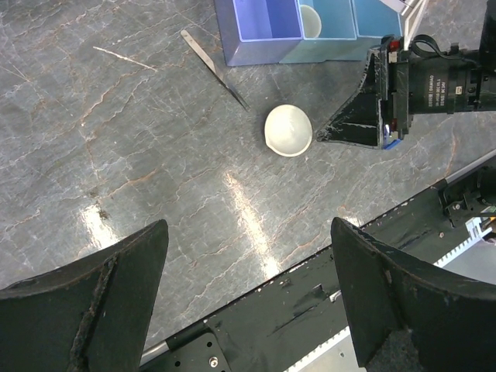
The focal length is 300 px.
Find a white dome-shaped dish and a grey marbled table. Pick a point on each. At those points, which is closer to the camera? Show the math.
White dome-shaped dish: pixel (289, 130), depth ≈ 39.1 cm
Grey marbled table: pixel (116, 155), depth ≈ 33.5 cm
Compare the depths: 33.5 < 39.1
Answer: grey marbled table
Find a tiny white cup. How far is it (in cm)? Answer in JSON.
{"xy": [311, 20], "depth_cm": 37.7}
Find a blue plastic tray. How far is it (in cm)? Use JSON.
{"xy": [256, 50], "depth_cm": 34.5}
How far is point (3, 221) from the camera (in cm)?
29.9
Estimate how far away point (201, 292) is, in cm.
36.2
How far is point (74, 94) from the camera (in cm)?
32.2
